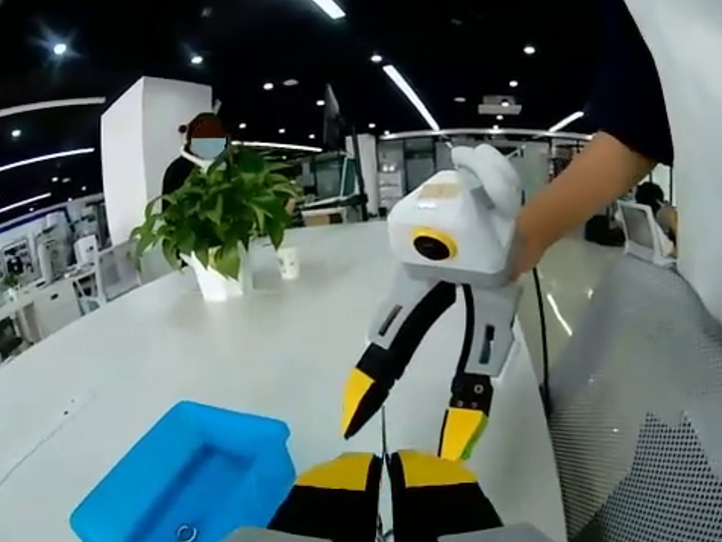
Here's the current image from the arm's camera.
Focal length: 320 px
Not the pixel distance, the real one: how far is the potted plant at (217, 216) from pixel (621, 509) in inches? 25.4 inches.
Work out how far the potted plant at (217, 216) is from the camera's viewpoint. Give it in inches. 20.7 inches.
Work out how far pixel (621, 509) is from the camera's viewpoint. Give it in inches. 4.4 inches.
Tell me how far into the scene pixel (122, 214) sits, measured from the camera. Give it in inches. 106.8 inches.
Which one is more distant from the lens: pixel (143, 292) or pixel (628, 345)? Pixel (143, 292).
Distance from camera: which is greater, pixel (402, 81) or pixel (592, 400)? Pixel (402, 81).
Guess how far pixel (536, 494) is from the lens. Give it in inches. 6.3 inches.
